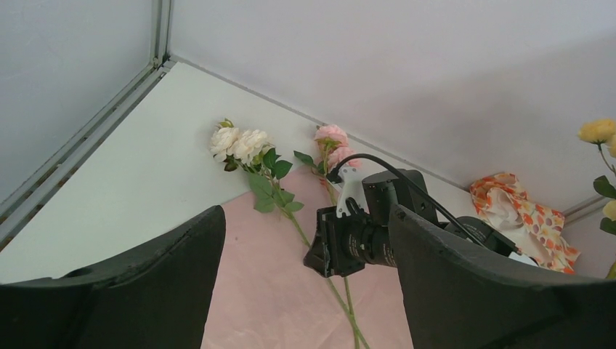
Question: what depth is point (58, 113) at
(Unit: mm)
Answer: 476

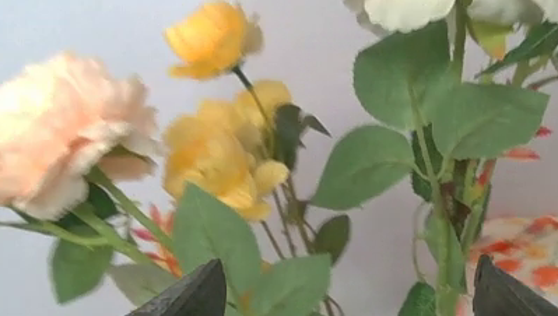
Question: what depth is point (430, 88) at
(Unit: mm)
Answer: 191

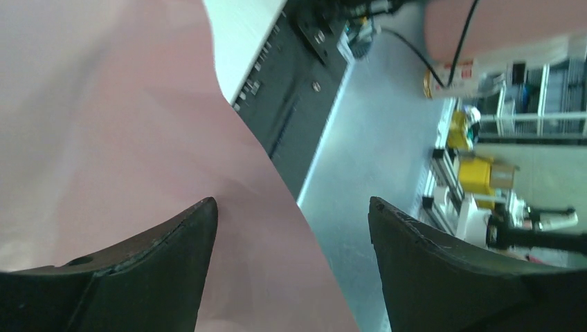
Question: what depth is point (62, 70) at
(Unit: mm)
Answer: 166

